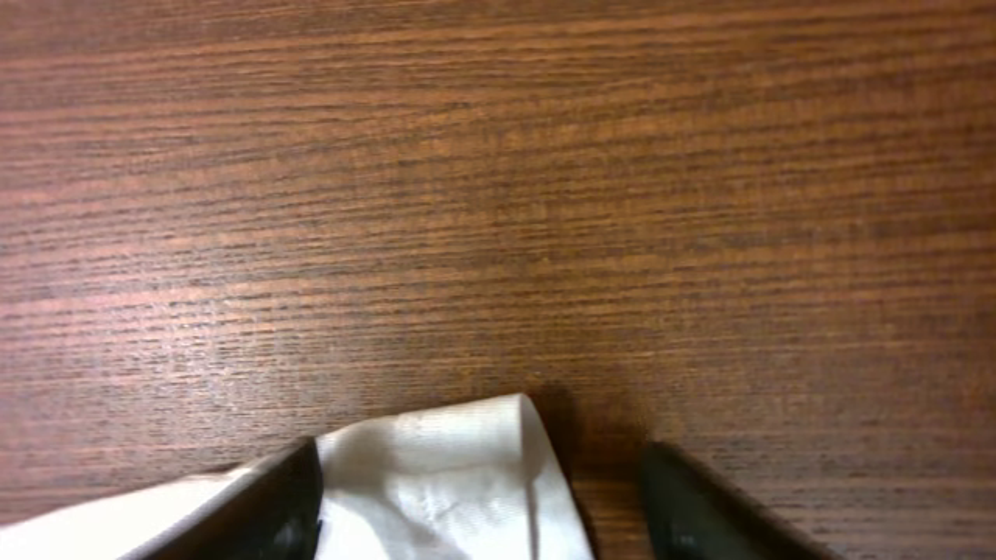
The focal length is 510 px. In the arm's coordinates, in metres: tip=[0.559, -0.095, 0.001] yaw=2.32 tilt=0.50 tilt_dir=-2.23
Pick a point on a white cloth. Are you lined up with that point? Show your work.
White cloth: at (447, 489)
Where the gripper would land: (495, 455)
Offset right in the image ≈ -0.011 m
Offset up in the image ≈ -0.007 m
Image right, in the arm's axes = (cos(yaw), sin(yaw)) = (cos(2.32), sin(2.32)) = (-0.681, 0.732)
Image up, in the arm's axes = (-sin(yaw), cos(yaw)) = (-0.732, -0.681)
Move = offset right * image right + offset up * image up = -0.011 * (-0.681, 0.732) + (-0.007) * (-0.732, -0.681) = (0.013, -0.003) m
Goal = tip + move = (0.559, -0.095) + (0.013, -0.003) = (0.572, -0.098) m
Distance to move = sqrt(0.013^2 + (-0.003)^2) = 0.013 m
Lined up (within 0.02 m)? 0.013 < 0.02, so yes
